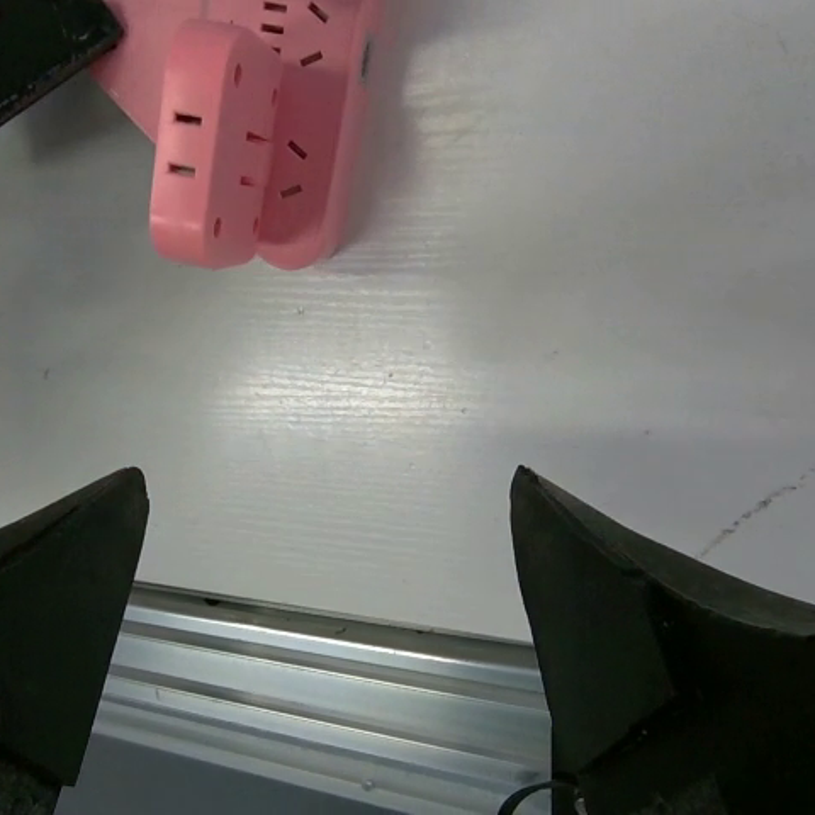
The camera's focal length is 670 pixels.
Only counting the approach direction, the pink socket block at (223, 77) is forward of the fingertip plane by 90 mm.
Relative to the jaws, the side-to-side position of the pink socket block at (223, 77) is 27 mm to the left.
